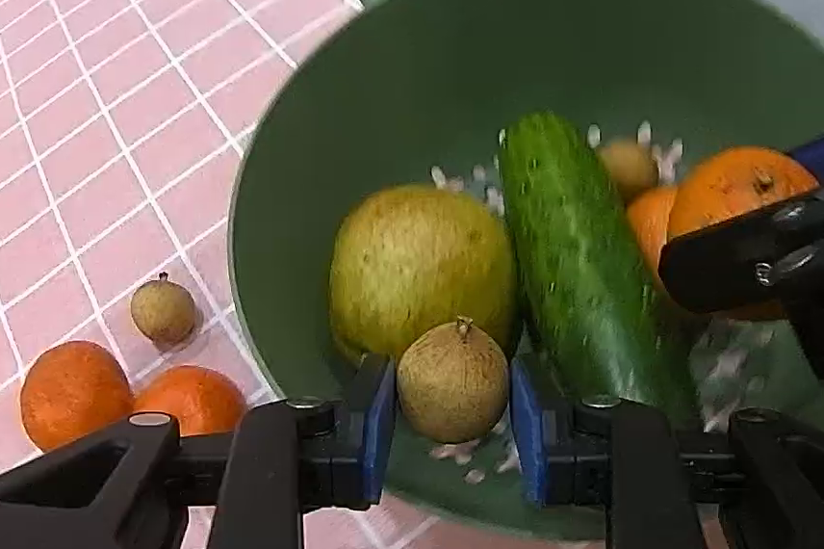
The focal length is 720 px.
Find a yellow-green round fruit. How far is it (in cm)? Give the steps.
Location: (422, 256)
Endpoints: (329, 278), (514, 265)
Apparent size = sqrt((514 - 329)^2 + (278 - 265)^2) = 185 px
Actual size ≈ 5.6 cm
Depth = focal length * actual size / apparent size = 720 * 5.6 / 185 = 21.8 cm
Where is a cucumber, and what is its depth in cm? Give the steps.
Location: (588, 287)
Endpoints: (528, 306), (641, 257)
Apparent size = sqrt((641 - 528)^2 + (306 - 257)^2) = 123 px
Actual size ≈ 3.6 cm
Depth = focal length * actual size / apparent size = 720 * 3.6 / 123 = 21.1 cm
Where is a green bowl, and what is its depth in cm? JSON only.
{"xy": [614, 43], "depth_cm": 26.5}
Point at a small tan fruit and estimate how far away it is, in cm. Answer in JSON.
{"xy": [166, 313], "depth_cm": 25.6}
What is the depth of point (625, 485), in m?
0.08
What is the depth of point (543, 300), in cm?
20.1
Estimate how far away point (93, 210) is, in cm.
31.4
